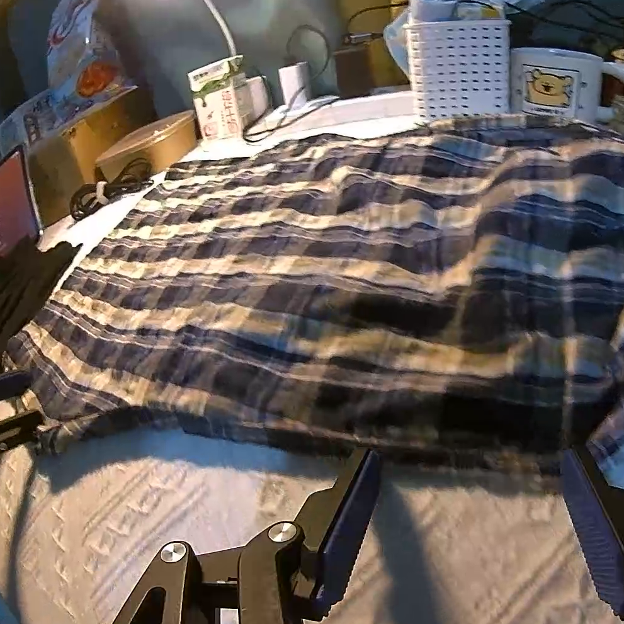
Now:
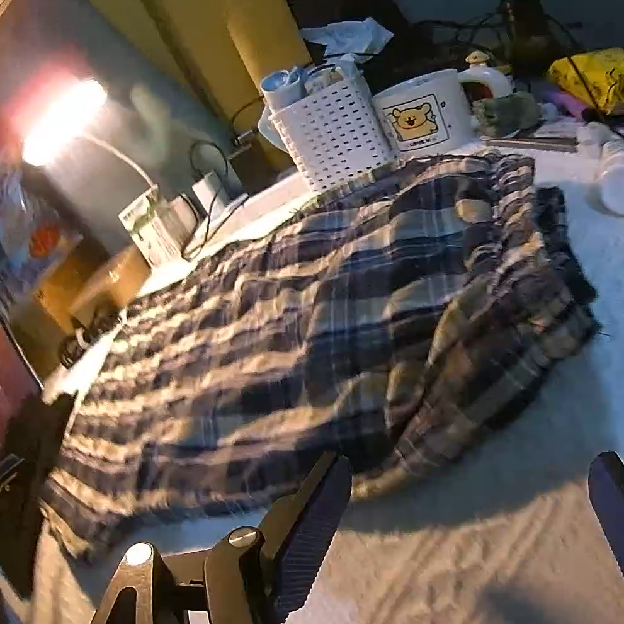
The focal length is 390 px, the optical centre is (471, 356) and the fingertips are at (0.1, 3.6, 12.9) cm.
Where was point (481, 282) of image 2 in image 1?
out of view
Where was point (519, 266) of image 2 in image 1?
out of view
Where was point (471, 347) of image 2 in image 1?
out of view
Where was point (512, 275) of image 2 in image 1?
out of view
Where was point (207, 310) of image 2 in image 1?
[290, 191]
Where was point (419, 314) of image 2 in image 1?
[598, 284]
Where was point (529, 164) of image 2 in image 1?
out of view
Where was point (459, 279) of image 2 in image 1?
out of view
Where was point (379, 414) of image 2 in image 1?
[557, 385]
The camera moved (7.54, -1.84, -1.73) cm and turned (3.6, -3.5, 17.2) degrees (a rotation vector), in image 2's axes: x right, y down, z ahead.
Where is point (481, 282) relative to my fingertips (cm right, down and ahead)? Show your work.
In image 1: out of view, so can't triangulate
Depth ≈ 15.0 cm
Right of the camera = (x − centre x) × depth ÷ focal length = (481 − 471) × 15.0 ÷ 390 = 0.4 cm
Down from the camera = (y − centre y) × depth ÷ focal length = (282 − 356) × 15.0 ÷ 390 = -2.8 cm
From the fingertips = (right, down, depth) − fingertips = (0.4, -2.8, 15.0) − (0.1, 3.6, 12.9) = (0.3, -6.4, 2.1) cm
Between the fingers? no
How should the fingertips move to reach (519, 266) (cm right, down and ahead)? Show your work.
In image 1: out of view, so can't triangulate
Depth ≈ 13.9 cm
Right of the camera = (x − centre x) × depth ÷ focal length = (519 − 471) × 13.9 ÷ 390 = 1.7 cm
Down from the camera = (y − centre y) × depth ÷ focal length = (266 − 356) × 13.9 ÷ 390 = -3.2 cm
From the fingertips = (right, down, depth) − fingertips = (1.7, -3.2, 13.9) − (0.1, 3.6, 12.9) = (1.6, -6.8, 1.0) cm
Between the fingers? no
